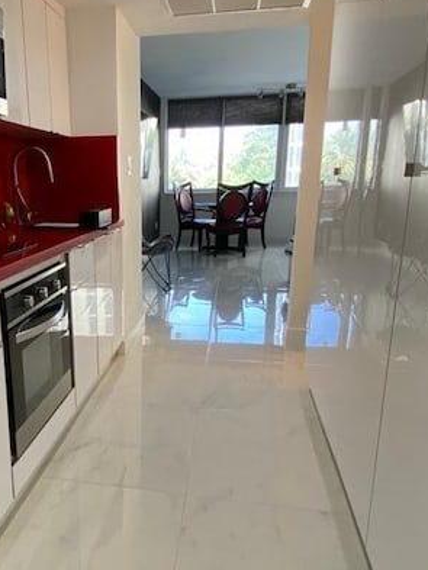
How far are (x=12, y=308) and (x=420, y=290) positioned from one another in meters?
1.23

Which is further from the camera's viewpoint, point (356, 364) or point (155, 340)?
point (155, 340)

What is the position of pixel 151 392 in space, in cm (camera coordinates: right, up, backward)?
(-38, -64, -288)

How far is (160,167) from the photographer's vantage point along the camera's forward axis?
8.35 metres

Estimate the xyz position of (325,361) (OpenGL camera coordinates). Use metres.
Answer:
(0.48, -0.36, -2.42)

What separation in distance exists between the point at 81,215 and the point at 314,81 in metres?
1.77

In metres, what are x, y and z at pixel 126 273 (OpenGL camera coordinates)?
(-0.65, 0.07, -3.60)

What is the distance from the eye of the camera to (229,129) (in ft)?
27.7

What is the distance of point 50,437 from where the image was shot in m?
2.03

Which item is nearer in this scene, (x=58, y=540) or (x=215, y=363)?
(x=58, y=540)

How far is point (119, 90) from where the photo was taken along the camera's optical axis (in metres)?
3.22

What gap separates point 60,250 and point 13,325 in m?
0.48

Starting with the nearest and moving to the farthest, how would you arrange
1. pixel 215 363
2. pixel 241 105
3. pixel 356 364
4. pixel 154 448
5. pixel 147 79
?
1. pixel 356 364
2. pixel 154 448
3. pixel 215 363
4. pixel 147 79
5. pixel 241 105

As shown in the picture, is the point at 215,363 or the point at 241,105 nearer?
the point at 215,363

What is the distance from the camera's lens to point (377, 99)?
180cm

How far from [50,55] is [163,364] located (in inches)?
77.9

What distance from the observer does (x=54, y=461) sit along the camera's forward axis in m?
2.12

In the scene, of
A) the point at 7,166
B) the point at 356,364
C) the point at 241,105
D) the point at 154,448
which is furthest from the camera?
the point at 241,105

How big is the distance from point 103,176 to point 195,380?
4.64ft

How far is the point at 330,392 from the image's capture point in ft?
7.55

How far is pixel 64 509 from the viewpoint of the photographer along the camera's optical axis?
1.81 m

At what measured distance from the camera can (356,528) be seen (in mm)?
1853

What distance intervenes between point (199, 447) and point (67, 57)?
2445 millimetres
